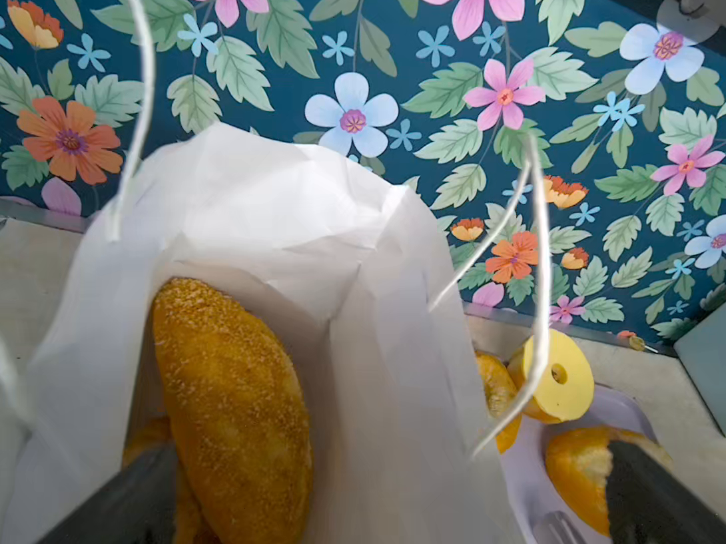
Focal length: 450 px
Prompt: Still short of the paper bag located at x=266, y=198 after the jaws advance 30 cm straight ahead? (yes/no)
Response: no

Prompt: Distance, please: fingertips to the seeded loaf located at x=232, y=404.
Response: 10.7 cm

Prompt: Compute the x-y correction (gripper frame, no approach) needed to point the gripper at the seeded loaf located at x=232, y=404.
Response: 6.7 cm to the left / 5.5 cm down

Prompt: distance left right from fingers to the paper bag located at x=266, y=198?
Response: 6.6 cm to the left

